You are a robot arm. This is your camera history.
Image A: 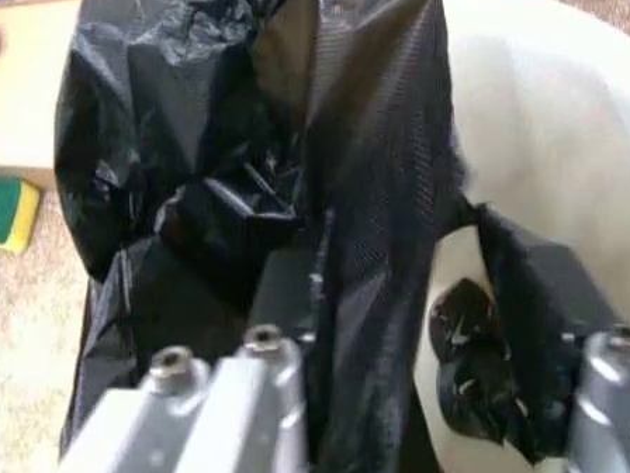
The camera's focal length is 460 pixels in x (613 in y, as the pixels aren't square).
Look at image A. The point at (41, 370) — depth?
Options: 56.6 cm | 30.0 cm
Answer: 56.6 cm
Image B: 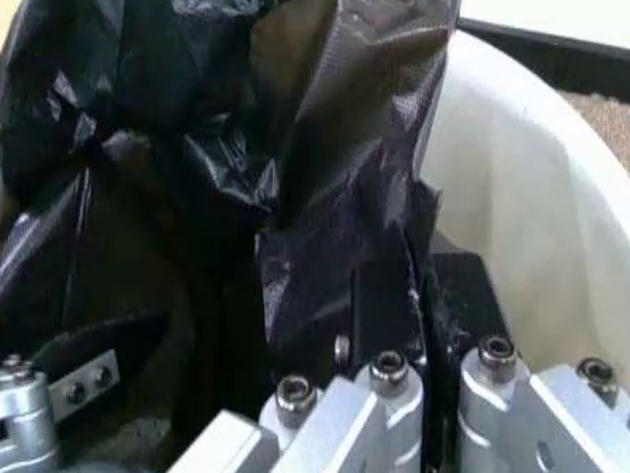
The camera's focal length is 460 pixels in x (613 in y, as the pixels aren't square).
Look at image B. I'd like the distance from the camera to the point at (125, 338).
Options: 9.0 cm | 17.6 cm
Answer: 17.6 cm
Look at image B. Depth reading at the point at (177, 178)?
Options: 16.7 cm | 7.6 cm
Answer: 16.7 cm
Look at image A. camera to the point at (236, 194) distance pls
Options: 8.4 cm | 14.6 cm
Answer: 14.6 cm
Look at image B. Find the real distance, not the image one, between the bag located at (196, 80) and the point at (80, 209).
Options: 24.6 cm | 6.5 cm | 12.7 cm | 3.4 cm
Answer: 6.5 cm
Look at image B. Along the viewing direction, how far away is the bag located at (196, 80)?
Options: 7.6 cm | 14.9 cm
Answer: 14.9 cm
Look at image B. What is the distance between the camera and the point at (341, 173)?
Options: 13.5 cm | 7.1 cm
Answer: 13.5 cm
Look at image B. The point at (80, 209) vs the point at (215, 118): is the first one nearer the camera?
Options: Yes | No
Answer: No
